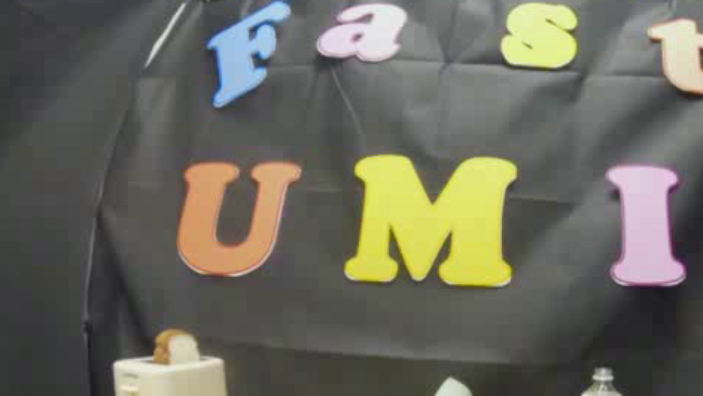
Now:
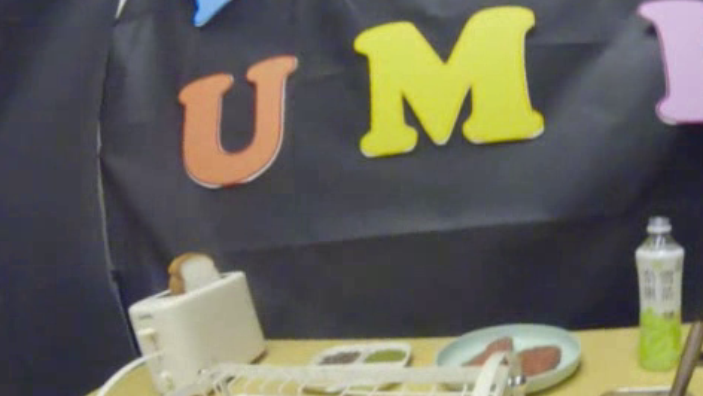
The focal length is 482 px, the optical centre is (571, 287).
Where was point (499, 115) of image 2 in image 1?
[473, 262]
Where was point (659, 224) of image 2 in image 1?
[602, 373]
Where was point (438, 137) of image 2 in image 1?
[416, 273]
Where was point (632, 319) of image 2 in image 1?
out of view
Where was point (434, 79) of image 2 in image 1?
[420, 217]
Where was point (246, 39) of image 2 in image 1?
[257, 135]
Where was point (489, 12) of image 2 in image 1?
[478, 161]
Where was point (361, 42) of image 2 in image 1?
[360, 167]
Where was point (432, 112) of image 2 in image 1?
[414, 248]
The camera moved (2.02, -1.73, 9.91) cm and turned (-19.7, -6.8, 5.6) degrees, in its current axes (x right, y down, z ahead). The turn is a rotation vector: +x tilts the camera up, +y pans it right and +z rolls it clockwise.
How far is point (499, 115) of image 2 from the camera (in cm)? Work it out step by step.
Match in image 1: (473, 262)
Lens distortion: too large to triangulate
Estimated depth ≈ 83.2 cm
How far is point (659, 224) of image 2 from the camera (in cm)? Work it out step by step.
Match in image 1: (602, 373)
Lens distortion: too large to triangulate
Estimated depth ≈ 58.7 cm
